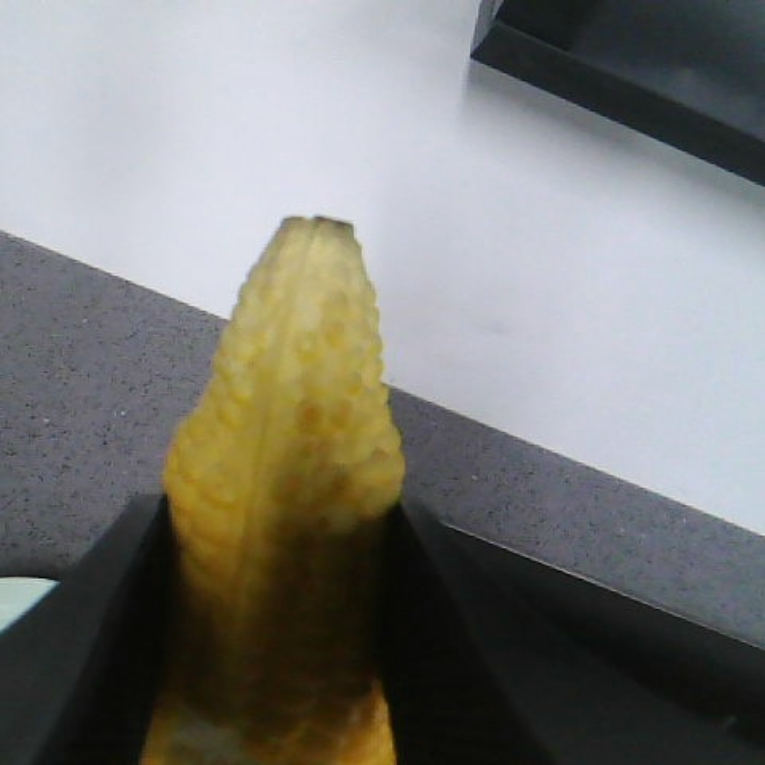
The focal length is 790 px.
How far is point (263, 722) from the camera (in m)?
0.105
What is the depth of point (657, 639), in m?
0.549
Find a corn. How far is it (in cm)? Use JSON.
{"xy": [286, 462], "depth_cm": 10.0}
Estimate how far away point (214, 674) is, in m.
0.105
